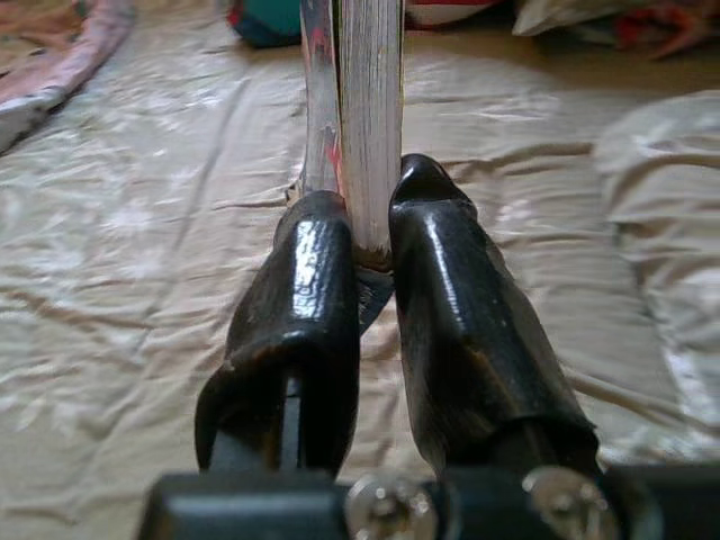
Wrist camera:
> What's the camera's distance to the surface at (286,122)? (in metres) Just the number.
0.783
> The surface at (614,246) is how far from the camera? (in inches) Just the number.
20.7
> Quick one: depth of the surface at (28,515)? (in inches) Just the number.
15.5
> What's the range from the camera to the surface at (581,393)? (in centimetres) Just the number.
41.6
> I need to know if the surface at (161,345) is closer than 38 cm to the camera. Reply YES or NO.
NO
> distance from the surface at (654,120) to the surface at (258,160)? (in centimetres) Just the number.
54.3
